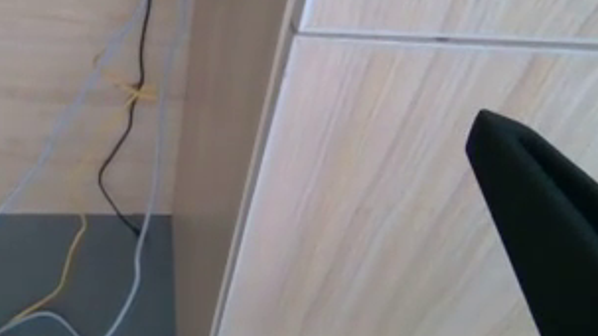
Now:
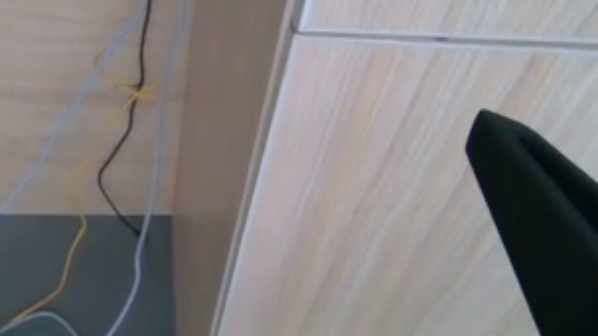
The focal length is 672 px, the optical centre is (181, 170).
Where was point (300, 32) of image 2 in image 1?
[301, 32]
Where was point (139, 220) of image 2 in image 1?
[138, 219]
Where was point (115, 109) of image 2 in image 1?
[115, 109]
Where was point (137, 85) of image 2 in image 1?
[137, 85]
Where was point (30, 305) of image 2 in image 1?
[30, 304]
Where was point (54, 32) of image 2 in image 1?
[54, 32]
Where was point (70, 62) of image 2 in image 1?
[69, 61]
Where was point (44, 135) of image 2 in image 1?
[44, 134]
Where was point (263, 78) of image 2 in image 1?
[263, 78]
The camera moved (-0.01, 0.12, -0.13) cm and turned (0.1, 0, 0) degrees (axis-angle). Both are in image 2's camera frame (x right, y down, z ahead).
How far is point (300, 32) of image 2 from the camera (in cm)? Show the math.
Same point in image 1: (301, 32)
Lens distortion: small
With the camera's turn undone = (301, 32) rotated by (-0.1, 0, 0) degrees = (301, 33)
Disparity in x = 301 - 300 = 1 px, too small to triangulate
Depth: about 41.8 cm
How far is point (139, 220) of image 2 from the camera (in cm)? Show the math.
Same point in image 1: (138, 219)
Lens distortion: small
With the camera's turn undone = (138, 219) rotated by (-0.1, 0, 0) degrees = (138, 220)
Disparity in x = 138 - 139 = -1 px, too small to triangulate
Depth: about 129.6 cm
